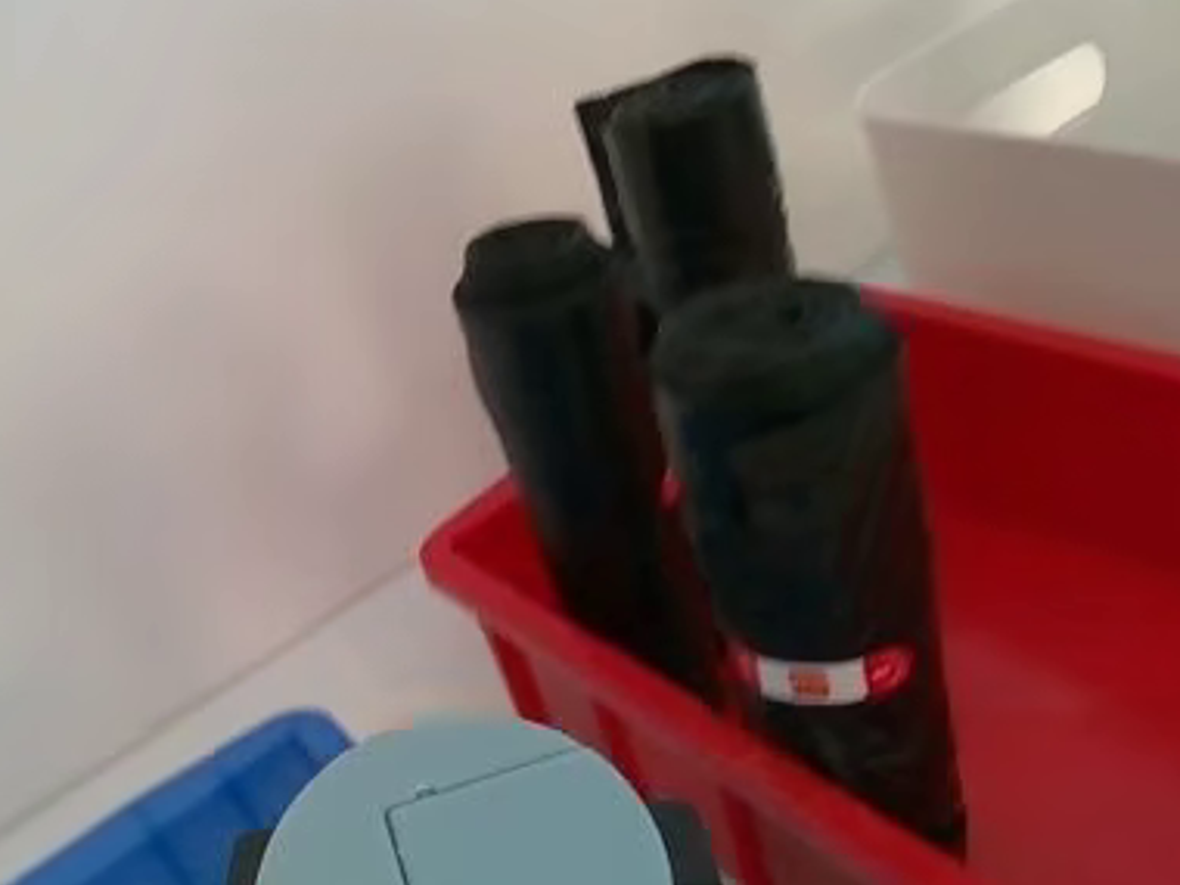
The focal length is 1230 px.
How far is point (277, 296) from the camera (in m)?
0.408
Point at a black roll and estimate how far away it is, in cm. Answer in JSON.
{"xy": [774, 374], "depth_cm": 20.0}
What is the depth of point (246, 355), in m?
0.408
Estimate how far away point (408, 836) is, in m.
0.158
